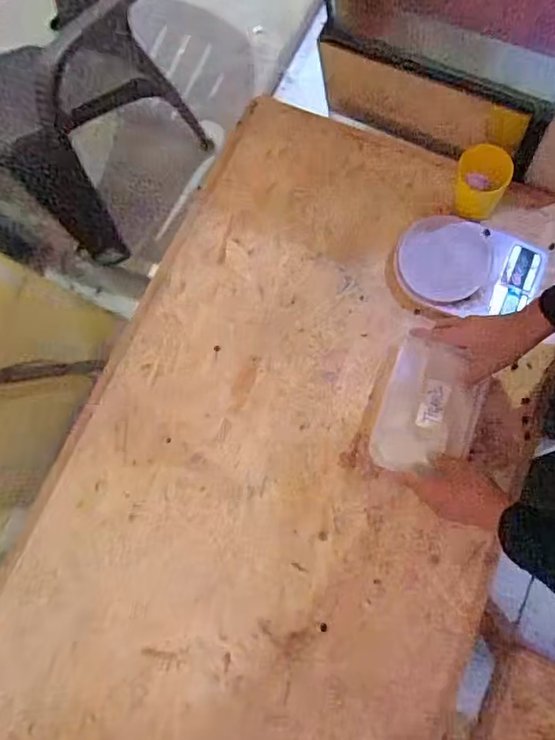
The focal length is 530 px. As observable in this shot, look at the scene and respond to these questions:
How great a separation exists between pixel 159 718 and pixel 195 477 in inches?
10.78

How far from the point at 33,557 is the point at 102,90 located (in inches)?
40.90

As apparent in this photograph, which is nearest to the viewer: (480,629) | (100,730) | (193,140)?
(480,629)

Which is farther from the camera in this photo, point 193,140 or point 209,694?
point 193,140

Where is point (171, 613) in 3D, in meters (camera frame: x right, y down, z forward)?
(-0.120, 0.298, 0.722)

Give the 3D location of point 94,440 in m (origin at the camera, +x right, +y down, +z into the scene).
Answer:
(-0.233, 0.089, 0.782)

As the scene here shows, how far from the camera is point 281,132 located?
2.648ft

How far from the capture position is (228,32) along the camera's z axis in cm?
178.7

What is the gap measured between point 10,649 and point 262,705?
0.325m

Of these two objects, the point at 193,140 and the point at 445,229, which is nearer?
the point at 445,229

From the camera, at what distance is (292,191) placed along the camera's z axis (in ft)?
2.600

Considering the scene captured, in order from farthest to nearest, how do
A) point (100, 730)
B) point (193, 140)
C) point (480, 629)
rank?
1. point (193, 140)
2. point (100, 730)
3. point (480, 629)

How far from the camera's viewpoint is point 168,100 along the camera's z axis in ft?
4.761

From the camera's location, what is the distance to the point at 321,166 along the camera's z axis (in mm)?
791

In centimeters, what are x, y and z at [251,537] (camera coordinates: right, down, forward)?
(-2.4, 21.0, 71.8)

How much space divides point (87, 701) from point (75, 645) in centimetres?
6.4

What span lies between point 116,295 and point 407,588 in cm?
121.8

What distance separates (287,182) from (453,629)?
65.1 centimetres

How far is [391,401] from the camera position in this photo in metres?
0.673

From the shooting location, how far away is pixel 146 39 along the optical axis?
1755 millimetres

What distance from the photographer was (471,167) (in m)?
0.618

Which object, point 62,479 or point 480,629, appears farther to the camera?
point 62,479

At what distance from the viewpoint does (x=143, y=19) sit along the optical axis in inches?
67.66
